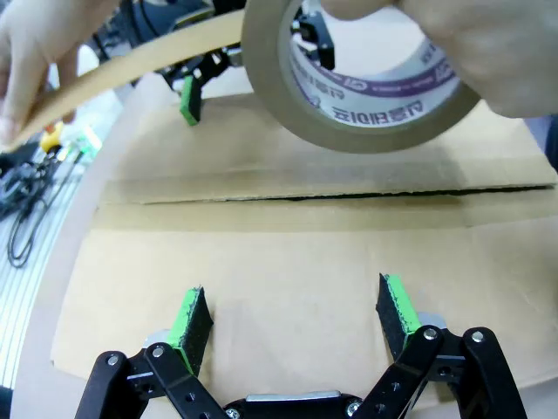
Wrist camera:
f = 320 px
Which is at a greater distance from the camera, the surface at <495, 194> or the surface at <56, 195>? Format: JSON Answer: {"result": "surface at <56, 195>"}
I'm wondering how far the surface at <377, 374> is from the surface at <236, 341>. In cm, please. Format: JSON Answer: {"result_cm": 6.4}
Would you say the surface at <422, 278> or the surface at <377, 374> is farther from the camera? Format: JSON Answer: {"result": "surface at <422, 278>"}
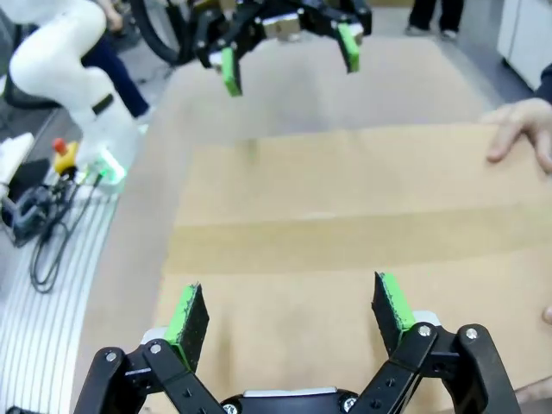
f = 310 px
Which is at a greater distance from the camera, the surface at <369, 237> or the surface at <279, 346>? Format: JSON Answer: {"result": "surface at <369, 237>"}
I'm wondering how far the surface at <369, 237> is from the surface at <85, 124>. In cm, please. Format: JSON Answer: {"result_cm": 60.1}
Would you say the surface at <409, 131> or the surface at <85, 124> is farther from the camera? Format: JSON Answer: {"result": "surface at <85, 124>"}
